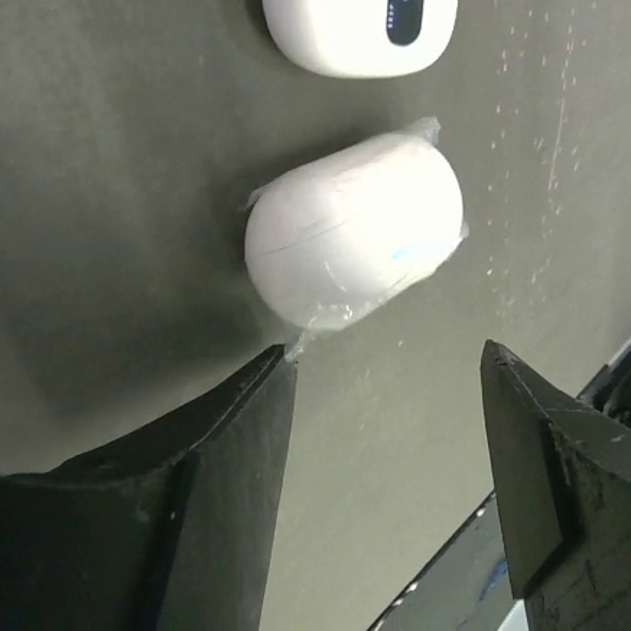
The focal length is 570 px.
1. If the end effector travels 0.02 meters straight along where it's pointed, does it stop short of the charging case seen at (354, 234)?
no
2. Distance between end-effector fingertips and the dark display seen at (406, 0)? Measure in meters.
It measures 0.086 meters.
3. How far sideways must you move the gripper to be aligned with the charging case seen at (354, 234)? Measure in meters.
My estimate is 0.007 meters to the left.
